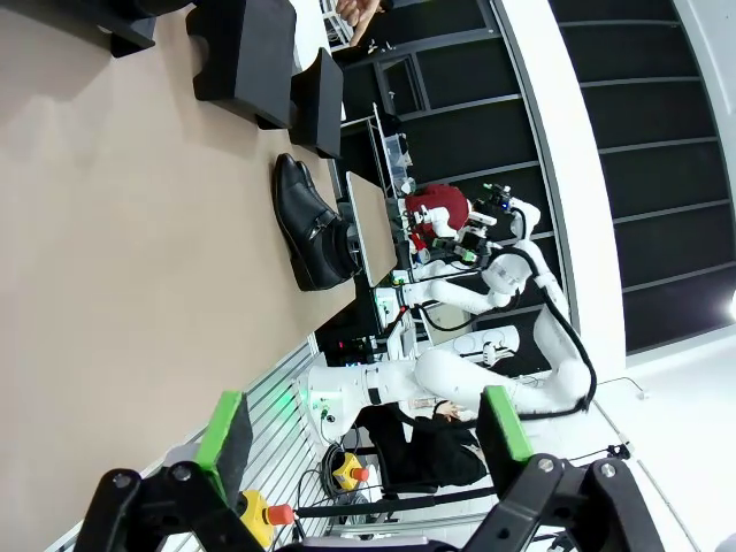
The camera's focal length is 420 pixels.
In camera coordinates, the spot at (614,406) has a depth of 347.4 centimeters.
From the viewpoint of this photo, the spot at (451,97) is 443.2 centimeters away.
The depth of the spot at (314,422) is 100.6 centimeters.
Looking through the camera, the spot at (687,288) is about 389.9 centimeters away.
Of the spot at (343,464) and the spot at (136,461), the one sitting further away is the spot at (343,464).
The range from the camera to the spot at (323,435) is 101.6 centimeters.
